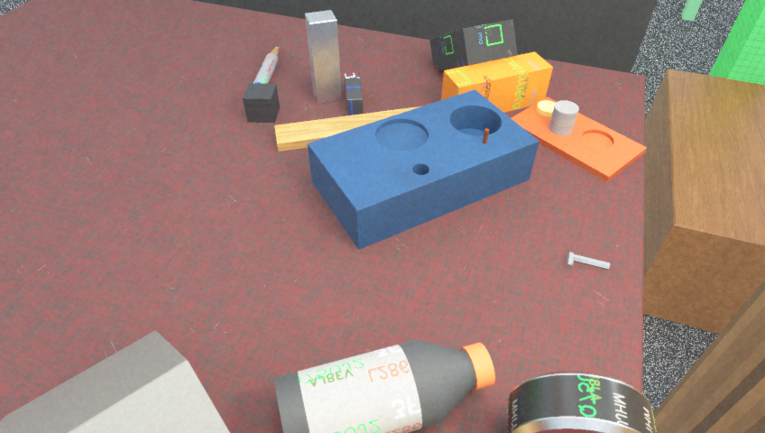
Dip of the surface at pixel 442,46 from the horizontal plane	90°
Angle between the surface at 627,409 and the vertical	69°
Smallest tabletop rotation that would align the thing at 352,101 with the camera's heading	6°
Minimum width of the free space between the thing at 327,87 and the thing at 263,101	5 cm
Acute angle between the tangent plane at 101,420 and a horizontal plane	42°
